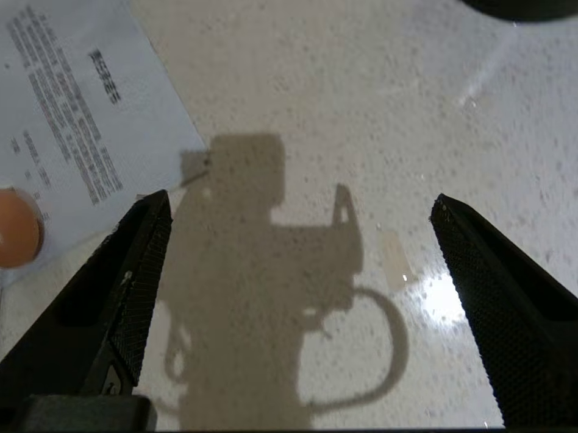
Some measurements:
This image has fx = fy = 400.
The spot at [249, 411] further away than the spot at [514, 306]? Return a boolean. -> True
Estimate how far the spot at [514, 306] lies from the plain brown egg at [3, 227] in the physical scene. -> My estimate is 302mm.
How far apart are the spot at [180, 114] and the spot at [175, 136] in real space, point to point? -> Somewhere around 17mm.
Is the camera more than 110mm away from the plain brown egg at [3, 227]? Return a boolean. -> True
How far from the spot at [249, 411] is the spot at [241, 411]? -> Around 6mm, point to point.
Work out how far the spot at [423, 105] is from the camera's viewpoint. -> Close to 258mm.
